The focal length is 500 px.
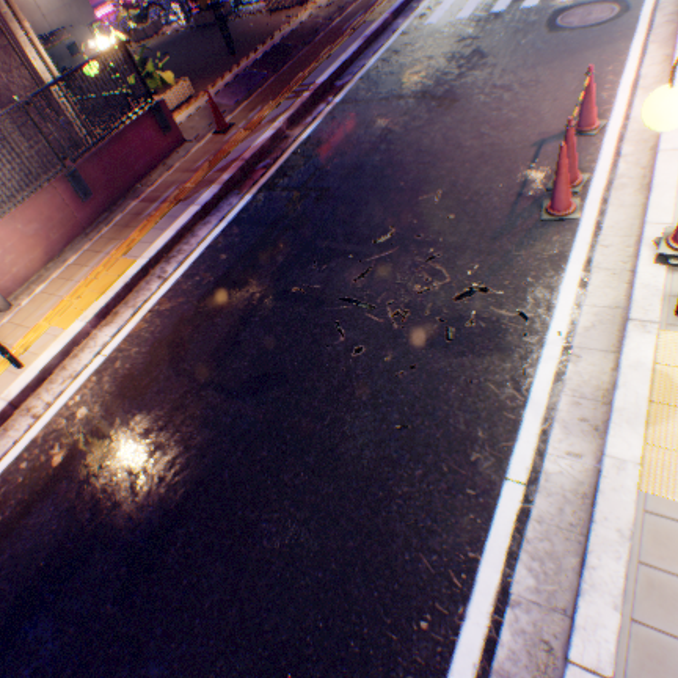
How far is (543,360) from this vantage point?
4.71 meters

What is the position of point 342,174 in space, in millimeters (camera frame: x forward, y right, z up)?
(8017, 38, 2674)

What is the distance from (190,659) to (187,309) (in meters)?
4.12

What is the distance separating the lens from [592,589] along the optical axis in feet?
10.7

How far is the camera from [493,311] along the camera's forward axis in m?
5.26

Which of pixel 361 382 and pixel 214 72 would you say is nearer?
pixel 361 382

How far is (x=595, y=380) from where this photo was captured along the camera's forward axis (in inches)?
174

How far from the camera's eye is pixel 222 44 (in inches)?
579

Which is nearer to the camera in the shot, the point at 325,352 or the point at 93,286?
the point at 325,352

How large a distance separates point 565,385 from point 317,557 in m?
2.53

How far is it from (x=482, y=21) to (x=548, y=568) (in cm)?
1149

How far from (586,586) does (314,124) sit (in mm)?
8828

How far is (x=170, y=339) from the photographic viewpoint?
6322mm

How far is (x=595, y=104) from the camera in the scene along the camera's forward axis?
7419 mm

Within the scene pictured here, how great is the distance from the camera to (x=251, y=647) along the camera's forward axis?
371 centimetres

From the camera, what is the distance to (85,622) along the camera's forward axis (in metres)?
4.12

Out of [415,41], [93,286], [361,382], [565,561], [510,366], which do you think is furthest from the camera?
[415,41]

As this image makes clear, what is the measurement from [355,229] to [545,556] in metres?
4.58

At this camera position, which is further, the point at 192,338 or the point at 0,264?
the point at 0,264

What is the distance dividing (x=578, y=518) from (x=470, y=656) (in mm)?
1199

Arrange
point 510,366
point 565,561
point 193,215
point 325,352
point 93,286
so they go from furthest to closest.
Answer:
point 193,215 > point 93,286 > point 325,352 > point 510,366 > point 565,561

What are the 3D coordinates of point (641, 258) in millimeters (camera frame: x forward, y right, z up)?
(4951, 2851, 787)

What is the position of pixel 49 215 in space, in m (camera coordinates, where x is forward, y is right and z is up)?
(8.01, -4.88, 2.08)
